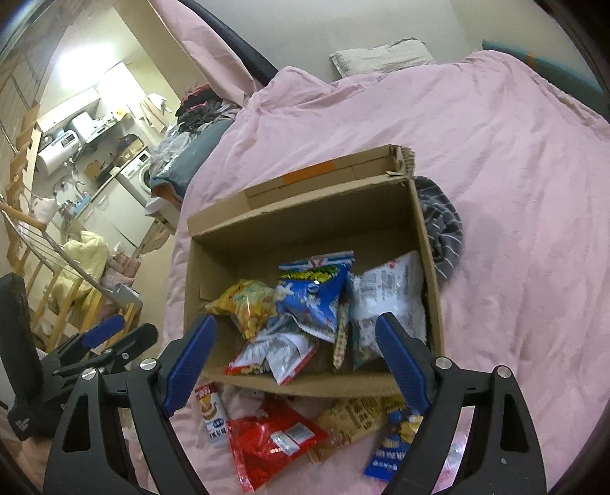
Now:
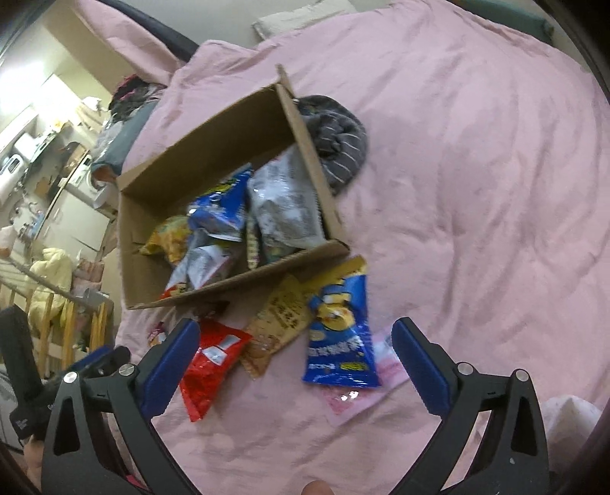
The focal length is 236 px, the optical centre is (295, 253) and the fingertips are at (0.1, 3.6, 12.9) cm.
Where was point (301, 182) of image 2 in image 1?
[413, 300]
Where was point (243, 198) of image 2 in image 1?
[340, 290]
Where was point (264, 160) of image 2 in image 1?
[372, 255]
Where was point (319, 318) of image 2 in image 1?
[400, 433]
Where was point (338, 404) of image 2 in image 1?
out of view
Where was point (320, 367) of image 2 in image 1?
[383, 466]
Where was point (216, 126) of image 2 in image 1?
[328, 205]
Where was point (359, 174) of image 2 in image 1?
[452, 280]
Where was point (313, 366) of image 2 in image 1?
[377, 463]
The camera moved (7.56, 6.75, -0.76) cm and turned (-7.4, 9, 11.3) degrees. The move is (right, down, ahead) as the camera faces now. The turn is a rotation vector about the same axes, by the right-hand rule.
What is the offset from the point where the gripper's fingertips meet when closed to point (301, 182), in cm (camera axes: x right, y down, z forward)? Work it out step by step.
In image 1: (413, 300)
Lens distortion: too large to triangulate
Depth ≈ 22.4 cm
Right of the camera ≈ 0.6 cm
Down from the camera ≈ -7.0 cm
Offset = (right, down, depth) - fingertips = (0.6, -7.0, 22.4) - (0.1, 3.6, 12.9) = (0.5, -10.6, 9.5) cm
Between the fingers? no
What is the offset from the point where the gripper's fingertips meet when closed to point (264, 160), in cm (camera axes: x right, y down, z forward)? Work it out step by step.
In image 1: (372, 255)
Lens distortion: too large to triangulate
Depth ≈ 30.8 cm
Right of the camera ≈ -4.3 cm
Down from the camera ≈ -13.0 cm
Offset = (right, down, depth) - fingertips = (-4.3, -13.0, 30.8) - (0.1, 3.6, 12.9) = (-4.4, -16.6, 17.9) cm
Between the fingers? no
